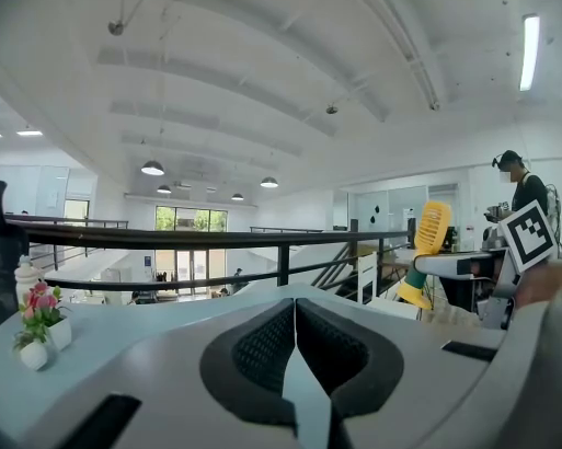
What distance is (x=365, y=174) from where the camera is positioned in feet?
12.00

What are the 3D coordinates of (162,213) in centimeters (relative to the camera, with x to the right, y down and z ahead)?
(-438.8, -39.2, 545.9)

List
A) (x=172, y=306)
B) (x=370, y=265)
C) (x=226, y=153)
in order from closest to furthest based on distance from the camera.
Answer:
(x=172, y=306) < (x=370, y=265) < (x=226, y=153)

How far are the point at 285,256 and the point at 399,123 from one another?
408.6cm

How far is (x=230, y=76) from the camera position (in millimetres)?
2328

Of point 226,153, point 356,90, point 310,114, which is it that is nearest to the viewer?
point 356,90

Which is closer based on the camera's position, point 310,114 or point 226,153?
point 310,114

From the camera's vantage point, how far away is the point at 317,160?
489.3 cm

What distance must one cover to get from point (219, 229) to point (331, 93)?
18.766 feet

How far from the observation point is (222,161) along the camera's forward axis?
17.453ft

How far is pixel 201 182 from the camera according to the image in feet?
18.61

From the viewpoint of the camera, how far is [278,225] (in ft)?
20.34

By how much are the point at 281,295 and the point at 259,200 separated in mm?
6332

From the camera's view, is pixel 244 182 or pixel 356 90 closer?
pixel 356 90

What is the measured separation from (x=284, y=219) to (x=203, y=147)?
362.3 cm

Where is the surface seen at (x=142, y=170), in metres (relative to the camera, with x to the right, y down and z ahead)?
(-2.957, -1.120, 2.879)

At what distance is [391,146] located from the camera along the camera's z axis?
3.06 metres

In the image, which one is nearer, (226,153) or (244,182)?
(226,153)

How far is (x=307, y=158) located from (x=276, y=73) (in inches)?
123.08

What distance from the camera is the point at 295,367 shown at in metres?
0.30

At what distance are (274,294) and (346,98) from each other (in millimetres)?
3436

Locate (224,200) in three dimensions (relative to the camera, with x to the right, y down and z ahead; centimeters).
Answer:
(-226.3, -92.4, 637.0)

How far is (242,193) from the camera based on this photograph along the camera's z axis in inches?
258.38
